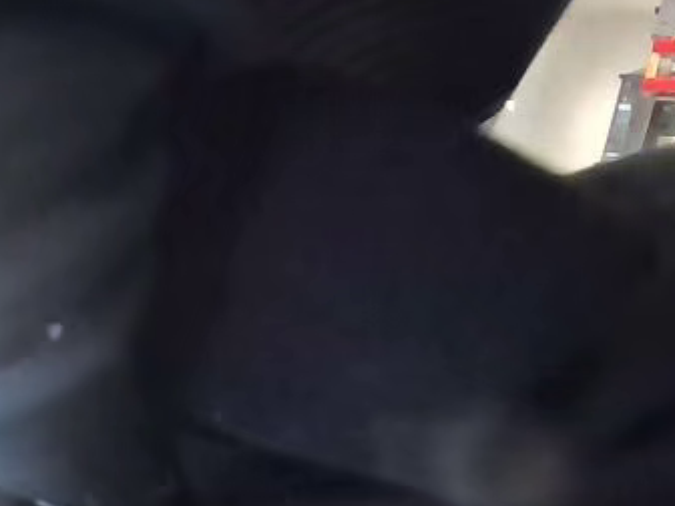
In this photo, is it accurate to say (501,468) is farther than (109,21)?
Yes

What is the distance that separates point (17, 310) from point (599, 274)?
58 mm

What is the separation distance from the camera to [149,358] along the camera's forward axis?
0.062 metres

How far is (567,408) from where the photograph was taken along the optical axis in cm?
6.7

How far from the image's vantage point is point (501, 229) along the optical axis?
67 mm

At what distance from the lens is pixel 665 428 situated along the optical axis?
6.8 centimetres

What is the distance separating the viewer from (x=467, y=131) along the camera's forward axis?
0.066 meters

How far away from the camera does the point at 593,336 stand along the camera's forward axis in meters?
0.067

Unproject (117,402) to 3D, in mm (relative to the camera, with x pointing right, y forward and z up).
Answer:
(-23, 61, -16)

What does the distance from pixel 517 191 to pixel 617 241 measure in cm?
1.2

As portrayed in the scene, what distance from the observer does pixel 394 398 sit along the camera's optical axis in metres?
0.066

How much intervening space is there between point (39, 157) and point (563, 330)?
5.4cm

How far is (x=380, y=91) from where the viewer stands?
0.062 m

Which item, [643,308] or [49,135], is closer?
[49,135]

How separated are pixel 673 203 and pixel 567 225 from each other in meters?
0.013

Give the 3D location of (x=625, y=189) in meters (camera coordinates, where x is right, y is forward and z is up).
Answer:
(0.032, 0.073, 0.006)

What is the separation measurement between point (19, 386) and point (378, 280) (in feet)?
0.124

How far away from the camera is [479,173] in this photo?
66 millimetres

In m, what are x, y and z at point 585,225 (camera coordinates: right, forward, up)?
(0.026, 0.068, 0.002)
